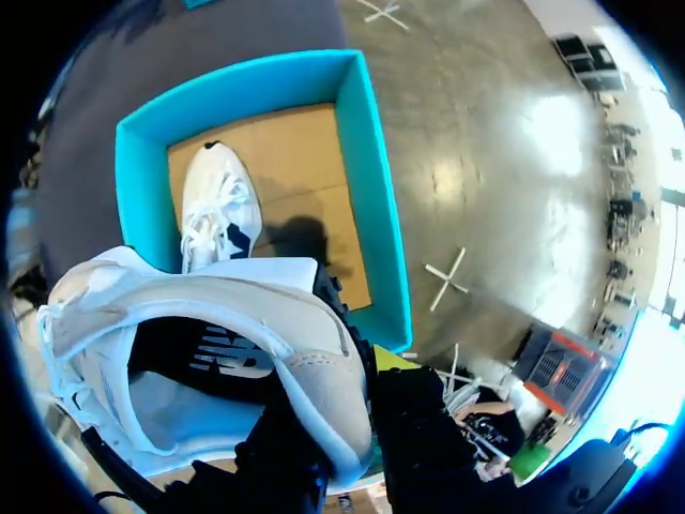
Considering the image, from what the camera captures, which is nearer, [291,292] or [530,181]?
[291,292]

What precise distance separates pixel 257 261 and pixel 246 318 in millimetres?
58

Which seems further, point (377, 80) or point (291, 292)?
point (377, 80)

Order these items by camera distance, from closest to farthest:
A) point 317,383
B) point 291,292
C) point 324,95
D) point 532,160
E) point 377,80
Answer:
point 317,383, point 291,292, point 324,95, point 377,80, point 532,160

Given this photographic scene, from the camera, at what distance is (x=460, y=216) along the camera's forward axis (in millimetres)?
1352

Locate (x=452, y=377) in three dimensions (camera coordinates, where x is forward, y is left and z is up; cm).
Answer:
(135.2, -66.9, -80.7)

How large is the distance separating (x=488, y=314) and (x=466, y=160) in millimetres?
1283

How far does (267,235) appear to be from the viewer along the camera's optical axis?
32.0cm

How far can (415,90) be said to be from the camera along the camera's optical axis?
104.9 centimetres

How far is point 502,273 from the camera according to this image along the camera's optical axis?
1648 millimetres

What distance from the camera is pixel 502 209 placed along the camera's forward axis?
1.492 meters

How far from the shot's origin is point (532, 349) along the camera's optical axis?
6.202 ft

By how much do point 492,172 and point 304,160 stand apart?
163.1 centimetres

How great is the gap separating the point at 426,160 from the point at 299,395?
136.3 centimetres

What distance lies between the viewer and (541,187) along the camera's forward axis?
162.0 cm

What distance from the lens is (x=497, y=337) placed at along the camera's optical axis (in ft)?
6.069

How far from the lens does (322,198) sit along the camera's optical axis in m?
0.331

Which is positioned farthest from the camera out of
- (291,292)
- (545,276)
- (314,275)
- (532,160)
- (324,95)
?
(545,276)

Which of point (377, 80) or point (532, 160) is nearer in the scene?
point (377, 80)

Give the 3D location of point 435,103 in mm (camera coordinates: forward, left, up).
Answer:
(1107, -492, 1016)

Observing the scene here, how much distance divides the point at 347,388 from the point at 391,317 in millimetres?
248

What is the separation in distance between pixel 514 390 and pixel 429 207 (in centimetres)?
133.7

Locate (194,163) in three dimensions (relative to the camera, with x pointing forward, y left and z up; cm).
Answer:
(21.3, 21.0, 12.9)
